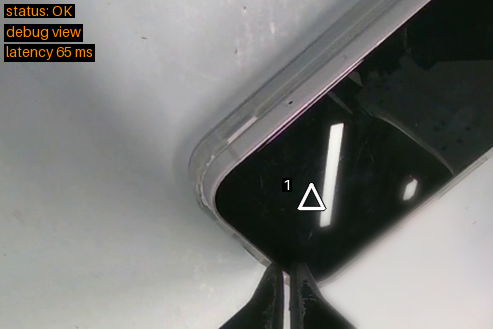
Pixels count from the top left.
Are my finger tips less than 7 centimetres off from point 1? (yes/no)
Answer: Yes
